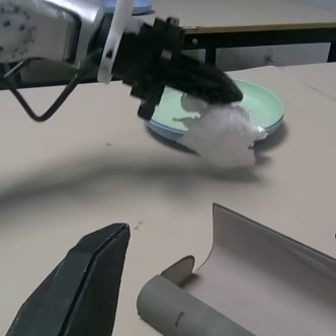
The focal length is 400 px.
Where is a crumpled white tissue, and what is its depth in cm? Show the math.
Pixel: (224, 135)
Endpoints: (214, 165), (225, 104)
Apparent span = √((225 − 214)² + (165 − 104)²) = 62 px
Physical span ≈ 6.4 cm
Depth = focal length × physical span ÷ apparent span = 400 × 6.4 ÷ 62 = 41.3 cm
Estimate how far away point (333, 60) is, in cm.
148.4
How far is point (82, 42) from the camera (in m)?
0.32
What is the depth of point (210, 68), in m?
0.36
